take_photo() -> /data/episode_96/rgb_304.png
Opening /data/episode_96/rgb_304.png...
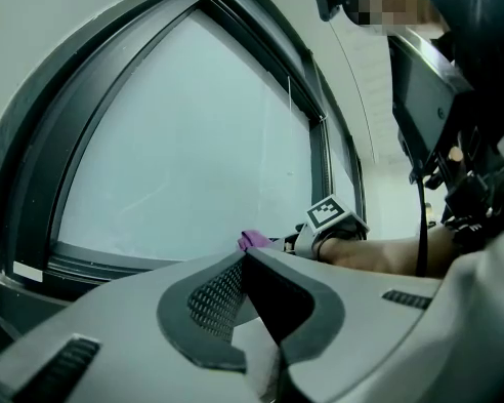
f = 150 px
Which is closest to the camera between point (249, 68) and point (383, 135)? point (249, 68)
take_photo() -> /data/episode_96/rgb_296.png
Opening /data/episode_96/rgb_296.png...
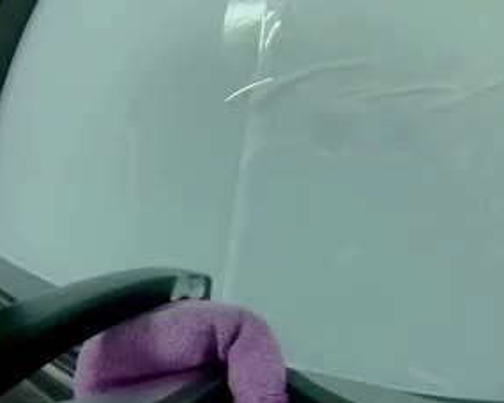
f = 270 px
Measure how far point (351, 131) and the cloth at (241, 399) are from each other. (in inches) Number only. 6.4
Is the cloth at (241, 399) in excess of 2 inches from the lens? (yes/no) yes
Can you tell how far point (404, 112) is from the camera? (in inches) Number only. 6.3
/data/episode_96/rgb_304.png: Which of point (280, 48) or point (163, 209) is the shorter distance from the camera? point (163, 209)
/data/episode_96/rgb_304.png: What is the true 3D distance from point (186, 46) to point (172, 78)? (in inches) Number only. 5.2
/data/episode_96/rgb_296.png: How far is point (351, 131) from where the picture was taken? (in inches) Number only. 6.6
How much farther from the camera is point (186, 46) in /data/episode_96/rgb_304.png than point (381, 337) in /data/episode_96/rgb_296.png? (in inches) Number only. 4.6
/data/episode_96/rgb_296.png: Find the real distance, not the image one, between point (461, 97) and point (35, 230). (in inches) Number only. 15.5
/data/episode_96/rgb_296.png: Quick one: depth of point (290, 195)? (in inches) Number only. 6.8
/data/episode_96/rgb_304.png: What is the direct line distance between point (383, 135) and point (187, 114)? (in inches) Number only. 123.8
